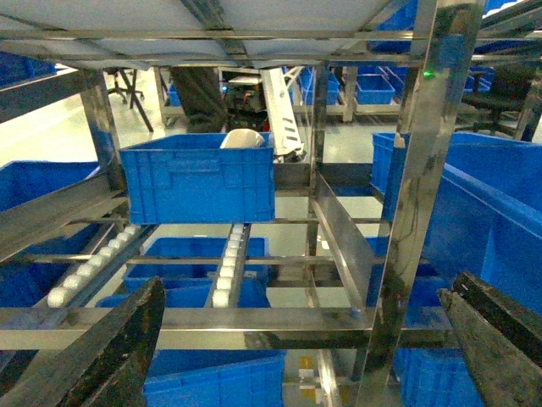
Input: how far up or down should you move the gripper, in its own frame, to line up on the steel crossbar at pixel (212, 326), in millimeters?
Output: 284 mm down
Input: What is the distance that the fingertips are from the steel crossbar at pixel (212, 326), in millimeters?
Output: 380 mm
